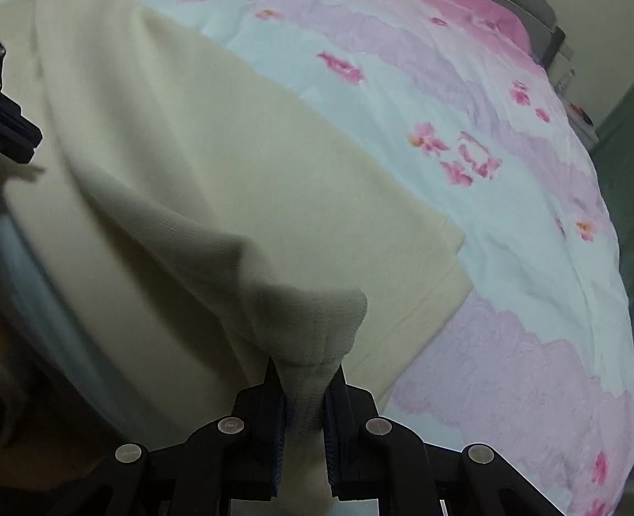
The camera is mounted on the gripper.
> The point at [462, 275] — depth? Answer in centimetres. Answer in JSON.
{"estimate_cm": 22.9}
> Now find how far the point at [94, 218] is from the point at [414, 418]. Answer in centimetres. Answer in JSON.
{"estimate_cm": 21.7}
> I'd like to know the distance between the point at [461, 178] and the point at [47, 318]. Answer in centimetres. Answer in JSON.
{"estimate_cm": 36.9}
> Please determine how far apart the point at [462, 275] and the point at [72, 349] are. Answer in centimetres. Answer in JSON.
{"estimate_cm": 25.2}
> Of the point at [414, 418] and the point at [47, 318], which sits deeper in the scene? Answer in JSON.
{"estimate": "point at [414, 418]"}
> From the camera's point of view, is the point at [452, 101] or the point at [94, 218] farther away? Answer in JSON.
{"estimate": "point at [452, 101]"}
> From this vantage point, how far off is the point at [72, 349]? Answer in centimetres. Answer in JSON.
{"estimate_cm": 13.6}
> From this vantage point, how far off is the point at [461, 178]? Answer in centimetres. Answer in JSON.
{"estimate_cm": 32.6}
